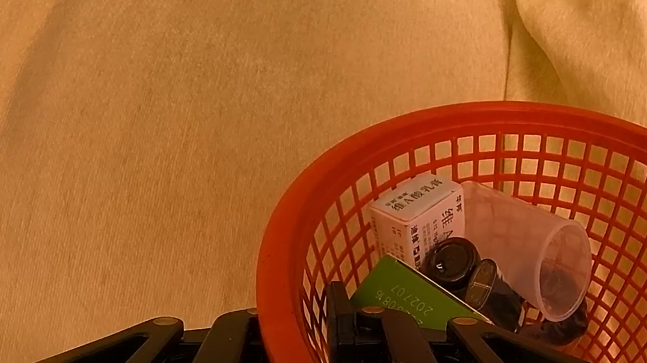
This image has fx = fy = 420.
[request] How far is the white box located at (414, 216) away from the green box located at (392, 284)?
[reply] 1.7 inches
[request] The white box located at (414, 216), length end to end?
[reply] 2.0 inches
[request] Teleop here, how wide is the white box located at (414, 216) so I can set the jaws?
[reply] 1.3 inches
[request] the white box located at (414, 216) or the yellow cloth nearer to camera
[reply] The white box
